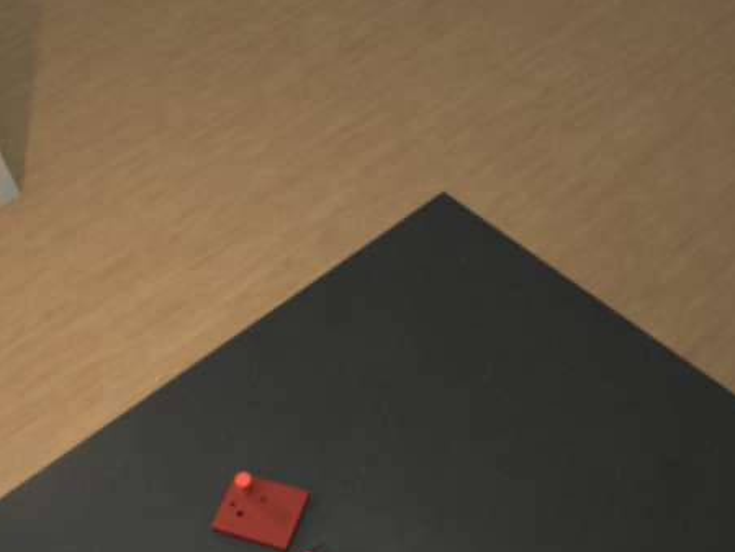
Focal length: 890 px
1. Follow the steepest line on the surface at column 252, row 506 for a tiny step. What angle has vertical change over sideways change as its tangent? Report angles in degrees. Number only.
1
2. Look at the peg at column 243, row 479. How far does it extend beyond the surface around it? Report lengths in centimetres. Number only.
2
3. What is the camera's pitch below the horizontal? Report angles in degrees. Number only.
49
